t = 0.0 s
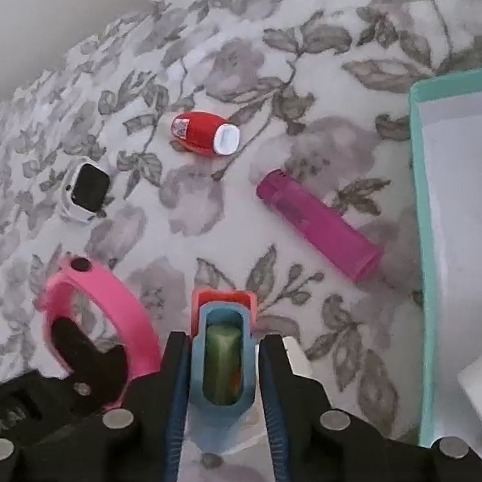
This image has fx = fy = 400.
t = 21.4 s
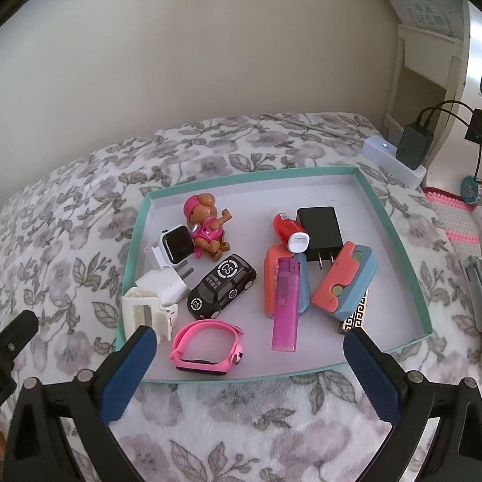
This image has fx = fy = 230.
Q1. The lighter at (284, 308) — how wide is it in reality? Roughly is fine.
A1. 19 mm

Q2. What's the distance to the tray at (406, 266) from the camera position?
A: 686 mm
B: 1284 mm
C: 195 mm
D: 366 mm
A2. C

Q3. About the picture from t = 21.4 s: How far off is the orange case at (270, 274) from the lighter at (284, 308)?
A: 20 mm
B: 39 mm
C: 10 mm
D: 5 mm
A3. B

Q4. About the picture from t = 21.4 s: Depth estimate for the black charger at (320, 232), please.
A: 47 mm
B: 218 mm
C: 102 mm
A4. B

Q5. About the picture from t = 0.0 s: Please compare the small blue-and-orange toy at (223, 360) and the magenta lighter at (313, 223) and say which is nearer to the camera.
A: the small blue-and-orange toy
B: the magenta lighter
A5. A

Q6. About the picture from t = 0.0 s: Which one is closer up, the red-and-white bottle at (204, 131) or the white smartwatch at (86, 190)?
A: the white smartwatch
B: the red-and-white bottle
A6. B

